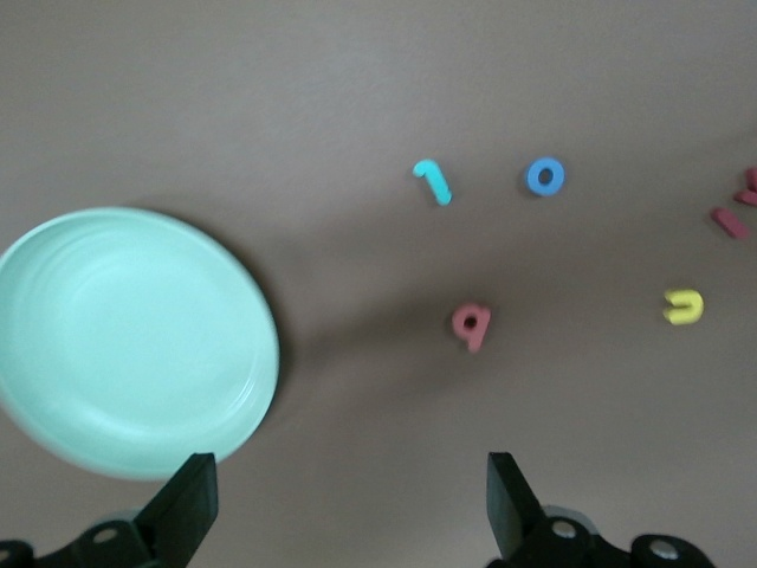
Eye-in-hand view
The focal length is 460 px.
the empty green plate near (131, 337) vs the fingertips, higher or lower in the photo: higher
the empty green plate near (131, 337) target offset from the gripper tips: left 0.170 metres; up 0.013 metres; forward 0.165 metres
